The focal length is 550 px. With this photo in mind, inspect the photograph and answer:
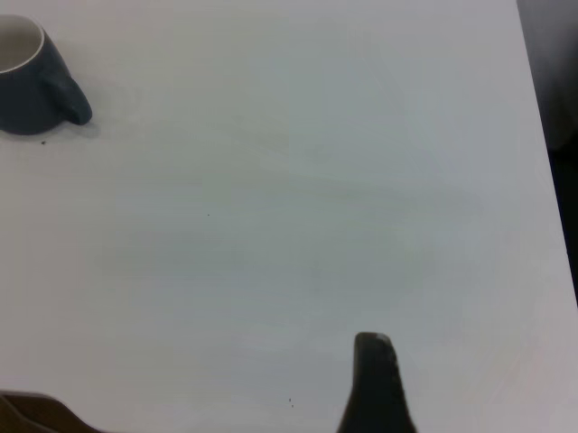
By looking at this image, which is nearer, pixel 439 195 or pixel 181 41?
pixel 439 195

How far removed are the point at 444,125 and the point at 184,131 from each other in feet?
0.884

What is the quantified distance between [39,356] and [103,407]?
70 mm

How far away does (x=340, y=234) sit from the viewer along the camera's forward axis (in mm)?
513

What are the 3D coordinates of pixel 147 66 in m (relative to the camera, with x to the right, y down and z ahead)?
(-0.148, -0.168, 0.600)

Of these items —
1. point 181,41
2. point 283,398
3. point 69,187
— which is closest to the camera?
point 283,398

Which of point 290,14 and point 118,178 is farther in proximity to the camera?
point 290,14

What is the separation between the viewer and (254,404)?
1.444 feet

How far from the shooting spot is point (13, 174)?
1.743 ft

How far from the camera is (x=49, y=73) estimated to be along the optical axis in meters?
0.506

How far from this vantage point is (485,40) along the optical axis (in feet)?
2.084

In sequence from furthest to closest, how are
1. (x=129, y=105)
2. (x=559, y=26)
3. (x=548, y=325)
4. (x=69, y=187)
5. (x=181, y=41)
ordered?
(x=559, y=26) → (x=181, y=41) → (x=129, y=105) → (x=69, y=187) → (x=548, y=325)

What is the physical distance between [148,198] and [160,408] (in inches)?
7.59

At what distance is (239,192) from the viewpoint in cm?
53.0

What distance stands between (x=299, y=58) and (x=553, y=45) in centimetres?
53.9

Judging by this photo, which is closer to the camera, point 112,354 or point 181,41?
point 112,354

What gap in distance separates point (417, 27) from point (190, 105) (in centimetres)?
28.1

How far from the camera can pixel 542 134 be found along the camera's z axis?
574 millimetres

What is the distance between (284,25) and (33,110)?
0.945ft

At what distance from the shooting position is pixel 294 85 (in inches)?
23.43

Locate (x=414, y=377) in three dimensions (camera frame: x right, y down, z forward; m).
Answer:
(0.107, 0.129, 0.454)

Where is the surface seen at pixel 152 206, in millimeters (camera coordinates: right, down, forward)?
(-125, -14, 520)

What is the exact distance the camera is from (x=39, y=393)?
43.9 centimetres
